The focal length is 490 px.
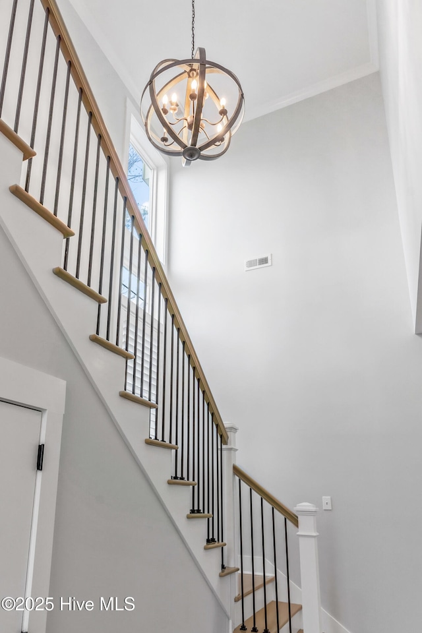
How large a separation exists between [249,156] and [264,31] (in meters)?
1.24

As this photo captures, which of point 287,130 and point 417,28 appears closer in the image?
point 417,28

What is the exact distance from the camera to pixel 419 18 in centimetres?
201

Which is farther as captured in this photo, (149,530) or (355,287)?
(355,287)

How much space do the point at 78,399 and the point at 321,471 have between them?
269 cm

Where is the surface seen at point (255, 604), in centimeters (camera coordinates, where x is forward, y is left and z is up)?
(371, -34, -220)

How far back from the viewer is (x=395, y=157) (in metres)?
3.92

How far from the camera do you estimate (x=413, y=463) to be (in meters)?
3.80

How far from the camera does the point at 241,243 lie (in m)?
5.24

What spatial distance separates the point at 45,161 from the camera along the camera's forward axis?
2.16 m

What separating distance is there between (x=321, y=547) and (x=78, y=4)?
205 inches

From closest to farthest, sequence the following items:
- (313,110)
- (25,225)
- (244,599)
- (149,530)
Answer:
1. (25,225)
2. (149,530)
3. (244,599)
4. (313,110)

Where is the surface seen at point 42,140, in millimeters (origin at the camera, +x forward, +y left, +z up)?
(3754, 1302, 1363)

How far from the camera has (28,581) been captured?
1.70 m

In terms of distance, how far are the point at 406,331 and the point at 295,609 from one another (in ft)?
7.70

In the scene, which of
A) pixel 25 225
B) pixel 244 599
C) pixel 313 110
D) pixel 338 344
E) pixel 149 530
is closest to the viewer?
pixel 25 225

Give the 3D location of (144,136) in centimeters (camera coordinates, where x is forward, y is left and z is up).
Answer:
(554, 76, 205)

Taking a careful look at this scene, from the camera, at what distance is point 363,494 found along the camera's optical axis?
3.90 meters

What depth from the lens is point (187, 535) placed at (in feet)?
9.05

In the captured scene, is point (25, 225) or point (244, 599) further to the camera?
point (244, 599)

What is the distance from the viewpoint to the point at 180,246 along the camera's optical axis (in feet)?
18.5

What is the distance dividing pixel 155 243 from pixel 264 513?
3124 millimetres

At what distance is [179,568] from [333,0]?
189 inches
